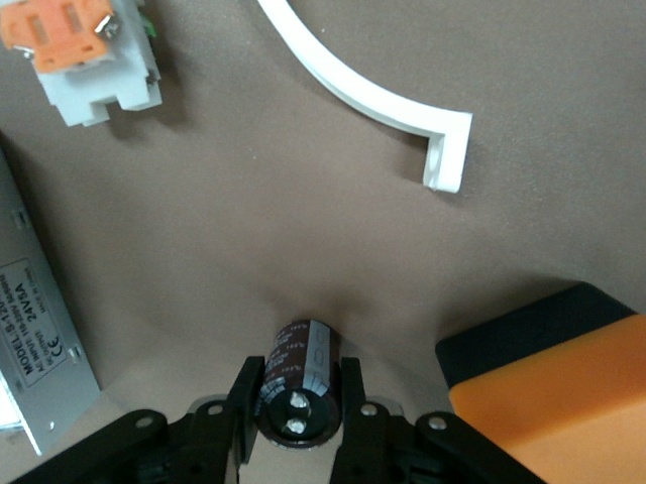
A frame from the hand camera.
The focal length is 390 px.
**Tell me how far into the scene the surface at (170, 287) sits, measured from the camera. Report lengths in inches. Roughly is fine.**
Approximately 7 in

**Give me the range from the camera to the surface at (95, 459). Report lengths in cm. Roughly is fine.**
Approximately 9 cm

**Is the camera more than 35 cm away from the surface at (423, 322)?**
Nope

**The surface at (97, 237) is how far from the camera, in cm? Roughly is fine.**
Approximately 16 cm

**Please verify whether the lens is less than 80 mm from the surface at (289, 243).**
Nope

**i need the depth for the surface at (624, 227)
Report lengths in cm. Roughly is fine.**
Approximately 15 cm

